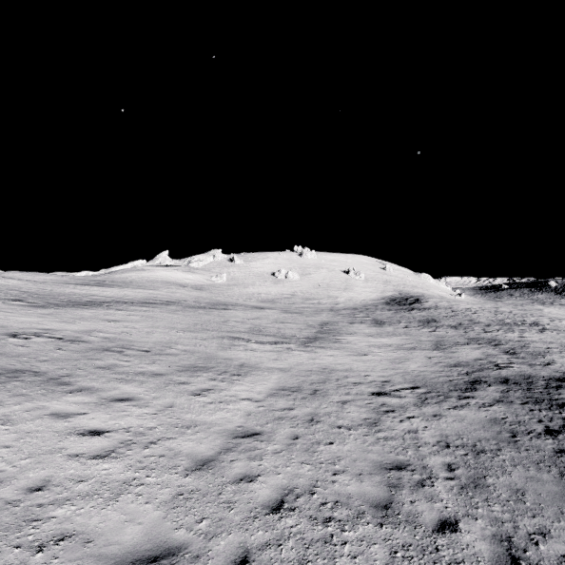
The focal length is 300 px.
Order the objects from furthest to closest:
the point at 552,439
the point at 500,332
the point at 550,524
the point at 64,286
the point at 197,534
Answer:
1. the point at 64,286
2. the point at 500,332
3. the point at 552,439
4. the point at 550,524
5. the point at 197,534

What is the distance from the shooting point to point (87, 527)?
505 centimetres

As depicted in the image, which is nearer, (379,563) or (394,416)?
(379,563)

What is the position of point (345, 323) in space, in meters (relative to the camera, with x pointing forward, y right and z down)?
(34.96, 7.35, 4.92)

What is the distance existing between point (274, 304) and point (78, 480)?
164ft

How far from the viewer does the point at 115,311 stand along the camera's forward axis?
23558mm

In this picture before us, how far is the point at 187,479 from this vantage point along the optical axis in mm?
6520

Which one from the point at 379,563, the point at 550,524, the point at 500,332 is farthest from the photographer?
the point at 500,332

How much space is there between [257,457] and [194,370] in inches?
258

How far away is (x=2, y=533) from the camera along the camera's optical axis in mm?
4741

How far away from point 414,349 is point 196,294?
38110mm

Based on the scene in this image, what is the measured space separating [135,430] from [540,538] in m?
9.19

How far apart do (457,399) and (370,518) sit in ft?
30.1

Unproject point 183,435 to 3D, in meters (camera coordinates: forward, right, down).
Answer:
(8.22, -2.70, 4.19)

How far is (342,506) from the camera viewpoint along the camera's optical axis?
6064mm

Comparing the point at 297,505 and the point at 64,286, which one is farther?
the point at 64,286

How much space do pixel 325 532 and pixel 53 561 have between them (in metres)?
4.29

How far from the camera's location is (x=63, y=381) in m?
10.2

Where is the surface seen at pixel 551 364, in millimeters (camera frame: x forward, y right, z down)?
(19227, 17332, 5372)

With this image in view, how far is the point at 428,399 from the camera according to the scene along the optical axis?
12.7 m

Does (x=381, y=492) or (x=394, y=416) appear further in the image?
(x=394, y=416)

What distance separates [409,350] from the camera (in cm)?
2264

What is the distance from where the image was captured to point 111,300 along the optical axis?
29.7 metres
